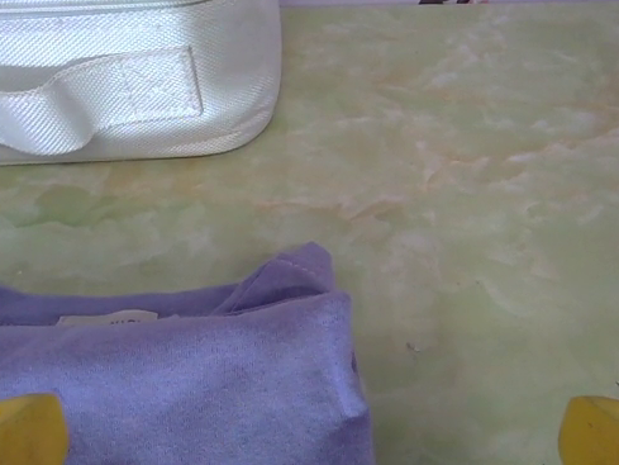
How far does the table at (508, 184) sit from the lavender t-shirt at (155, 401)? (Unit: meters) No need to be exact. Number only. 0.19
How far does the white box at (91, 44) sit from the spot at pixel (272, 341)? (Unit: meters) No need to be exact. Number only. 0.15
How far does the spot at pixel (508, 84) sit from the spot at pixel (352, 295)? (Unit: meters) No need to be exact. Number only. 0.19
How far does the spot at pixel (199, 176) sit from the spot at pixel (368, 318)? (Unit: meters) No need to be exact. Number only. 0.12
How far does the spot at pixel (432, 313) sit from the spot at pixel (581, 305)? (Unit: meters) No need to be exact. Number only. 0.06
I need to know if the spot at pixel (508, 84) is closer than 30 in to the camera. Yes.
